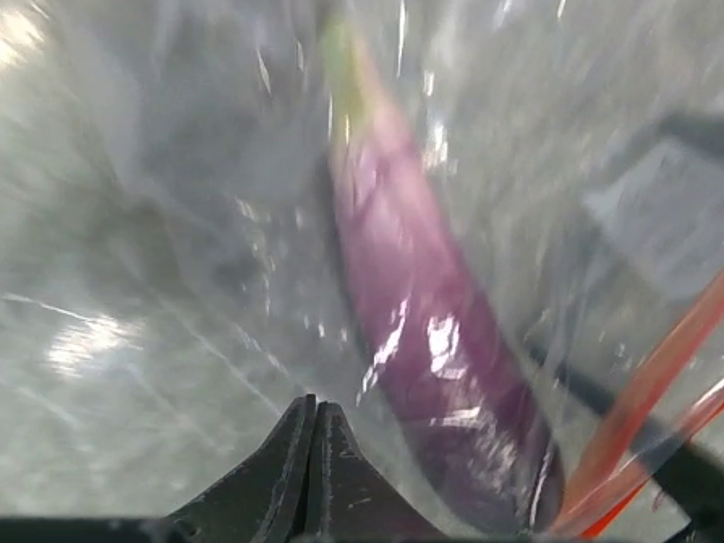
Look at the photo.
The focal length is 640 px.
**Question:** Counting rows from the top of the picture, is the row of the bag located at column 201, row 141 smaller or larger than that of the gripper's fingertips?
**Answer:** The row number is smaller for the bag located at column 201, row 141.

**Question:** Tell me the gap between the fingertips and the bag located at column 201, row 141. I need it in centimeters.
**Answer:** 8.4 centimetres away.

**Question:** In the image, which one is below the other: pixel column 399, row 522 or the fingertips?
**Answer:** In the image, pixel column 399, row 522 is below the fingertips.

